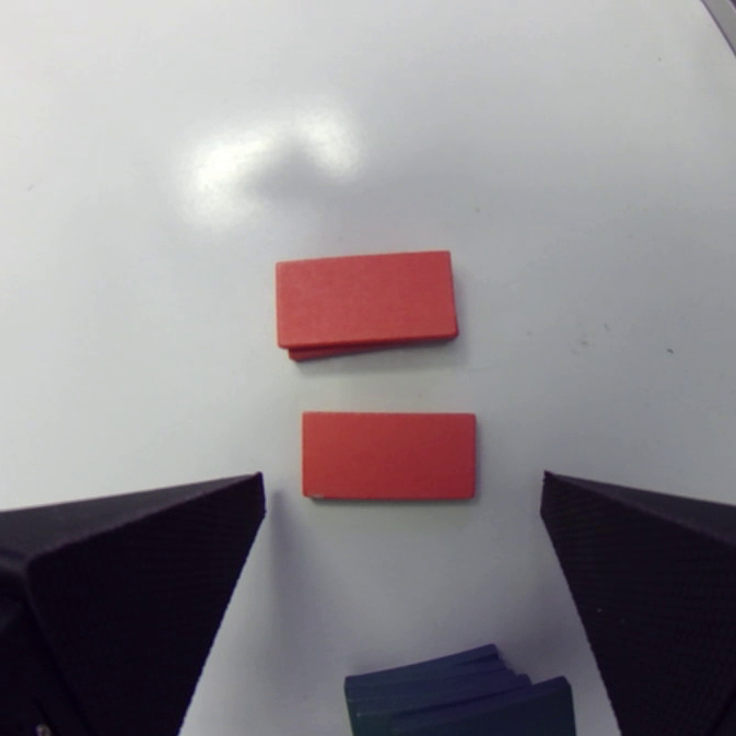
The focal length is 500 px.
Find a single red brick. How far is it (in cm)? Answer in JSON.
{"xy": [387, 456], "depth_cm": 11.7}
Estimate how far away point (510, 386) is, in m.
0.124
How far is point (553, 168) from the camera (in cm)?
13.0
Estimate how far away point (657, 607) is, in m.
0.063
